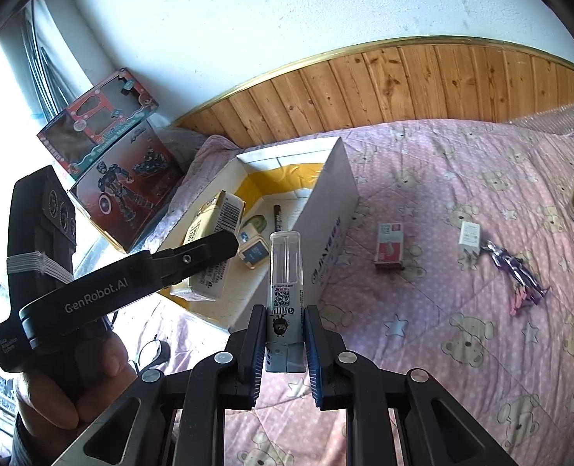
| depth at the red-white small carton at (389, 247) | 29 cm. |
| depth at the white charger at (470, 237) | 24 cm. |
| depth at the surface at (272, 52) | 53 cm. |
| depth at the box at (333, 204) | 30 cm. |
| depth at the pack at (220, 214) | 16 cm. |
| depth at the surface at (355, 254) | 33 cm. |
